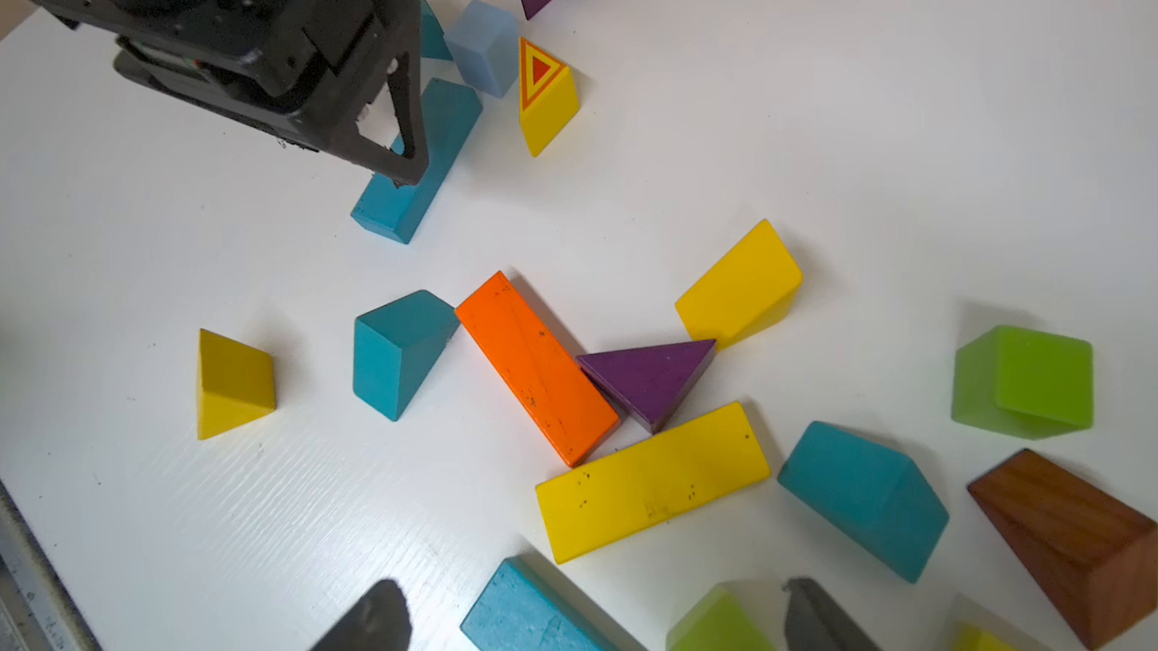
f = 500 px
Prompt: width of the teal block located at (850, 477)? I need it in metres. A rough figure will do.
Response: 0.03 meters wide.

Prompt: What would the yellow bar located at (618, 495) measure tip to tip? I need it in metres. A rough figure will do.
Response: Approximately 0.09 meters.

